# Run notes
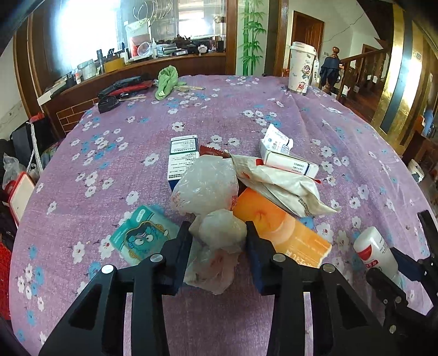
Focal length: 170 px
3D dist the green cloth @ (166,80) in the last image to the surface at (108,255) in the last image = 46.9 cm
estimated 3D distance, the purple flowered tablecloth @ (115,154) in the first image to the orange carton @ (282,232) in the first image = 26.9 cm
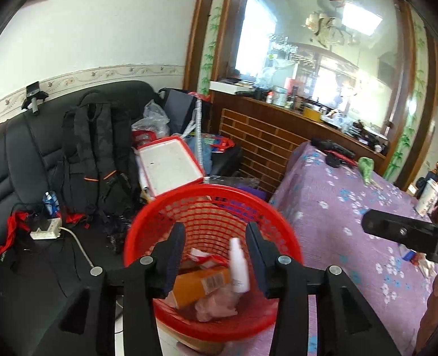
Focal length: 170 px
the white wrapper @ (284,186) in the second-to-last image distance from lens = 13.1 cm
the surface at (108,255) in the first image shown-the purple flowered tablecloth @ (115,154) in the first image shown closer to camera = The surface at (108,255) in the first image shown
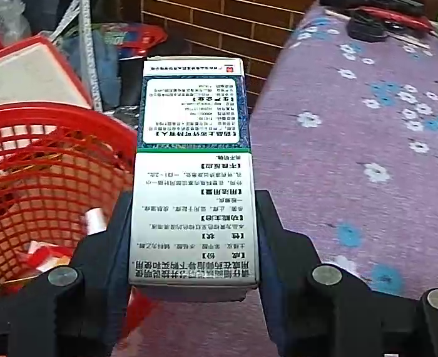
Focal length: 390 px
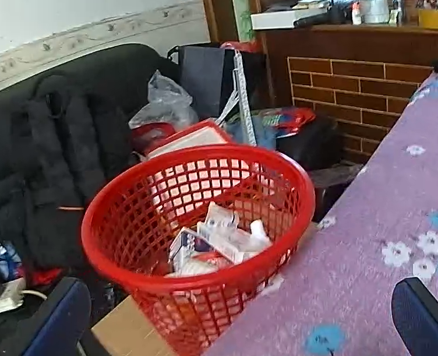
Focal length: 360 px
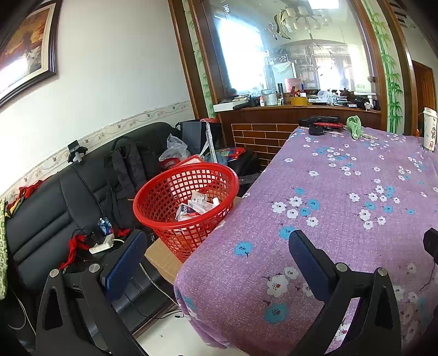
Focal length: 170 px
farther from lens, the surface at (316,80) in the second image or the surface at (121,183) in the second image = The surface at (316,80) in the second image
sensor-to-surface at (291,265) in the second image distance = 6.9 cm
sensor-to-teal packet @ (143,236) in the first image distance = 13.2 cm
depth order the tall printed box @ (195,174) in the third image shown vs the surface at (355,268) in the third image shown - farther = The surface at (355,268) in the third image shown
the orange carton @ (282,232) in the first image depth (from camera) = 13.2 cm
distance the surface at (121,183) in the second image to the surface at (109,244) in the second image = 23.0 cm
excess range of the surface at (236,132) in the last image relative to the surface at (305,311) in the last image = 115.4 cm
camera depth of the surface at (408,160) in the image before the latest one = 36.5 cm
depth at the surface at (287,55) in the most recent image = 85.0 cm
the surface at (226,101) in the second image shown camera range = 106.6 cm
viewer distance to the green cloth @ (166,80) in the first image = 41.5 cm
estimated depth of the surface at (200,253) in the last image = 20.9 cm
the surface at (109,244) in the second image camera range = 49.6 cm
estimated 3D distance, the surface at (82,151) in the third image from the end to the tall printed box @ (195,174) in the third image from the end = 20.0 cm
